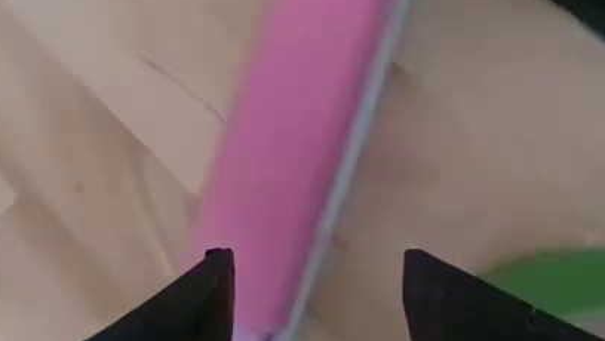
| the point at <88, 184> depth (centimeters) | 19.3 |
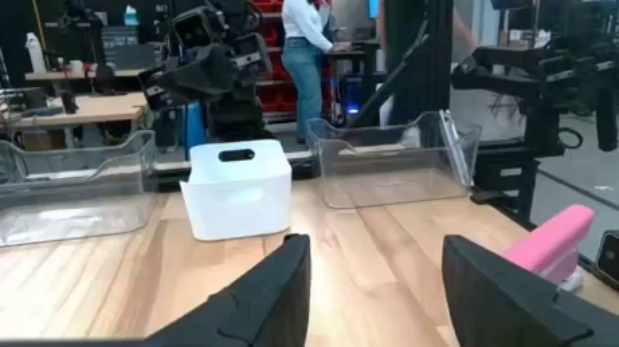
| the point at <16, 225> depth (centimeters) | 58.6 |
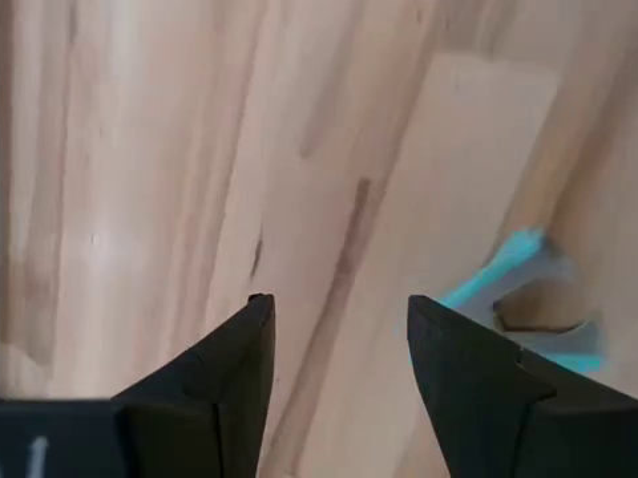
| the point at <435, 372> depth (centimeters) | 8.9 |
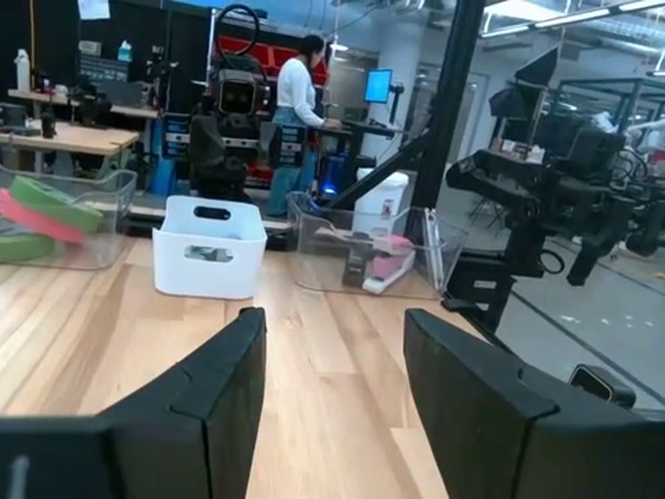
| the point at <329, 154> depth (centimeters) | 424.1 |
